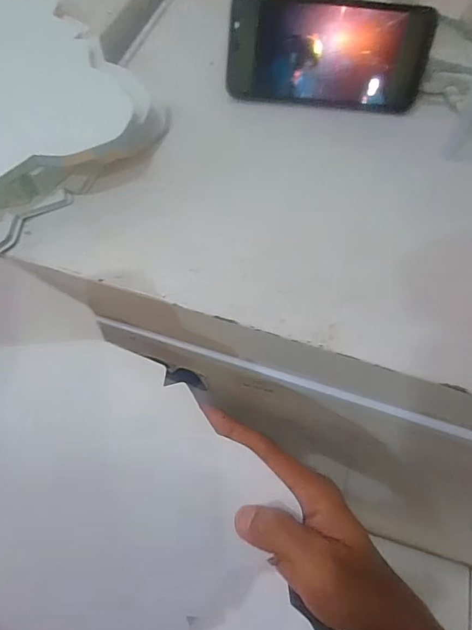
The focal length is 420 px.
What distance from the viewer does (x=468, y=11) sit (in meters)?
0.462

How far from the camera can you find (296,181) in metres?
0.348

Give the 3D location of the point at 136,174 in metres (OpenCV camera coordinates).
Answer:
(-0.079, -0.111, 0.334)

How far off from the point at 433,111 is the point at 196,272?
0.911 ft

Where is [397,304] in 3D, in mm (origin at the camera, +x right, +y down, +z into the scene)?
(116, -8, 306)

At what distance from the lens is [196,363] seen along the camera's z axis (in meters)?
0.366

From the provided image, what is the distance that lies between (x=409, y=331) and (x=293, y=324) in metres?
0.084

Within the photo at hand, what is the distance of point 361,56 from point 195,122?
15.3 cm

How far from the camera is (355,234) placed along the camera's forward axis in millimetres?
326

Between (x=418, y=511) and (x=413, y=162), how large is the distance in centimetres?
92.4

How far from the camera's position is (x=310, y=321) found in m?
0.290

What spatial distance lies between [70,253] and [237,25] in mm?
235

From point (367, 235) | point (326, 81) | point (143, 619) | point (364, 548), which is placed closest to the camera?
point (364, 548)

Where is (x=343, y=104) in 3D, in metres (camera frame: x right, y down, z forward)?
(0.099, -0.193, 0.388)

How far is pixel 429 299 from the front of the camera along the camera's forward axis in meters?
0.311

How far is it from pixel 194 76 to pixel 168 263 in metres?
0.208

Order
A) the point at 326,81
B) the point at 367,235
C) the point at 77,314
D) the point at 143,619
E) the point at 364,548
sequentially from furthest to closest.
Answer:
the point at 326,81 → the point at 367,235 → the point at 143,619 → the point at 364,548 → the point at 77,314

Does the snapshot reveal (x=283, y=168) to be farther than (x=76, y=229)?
Yes

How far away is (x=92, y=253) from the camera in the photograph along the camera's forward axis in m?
0.300

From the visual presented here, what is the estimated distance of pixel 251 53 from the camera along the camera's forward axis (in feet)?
1.184

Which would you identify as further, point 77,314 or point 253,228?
point 253,228

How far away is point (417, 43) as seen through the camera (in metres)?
0.357
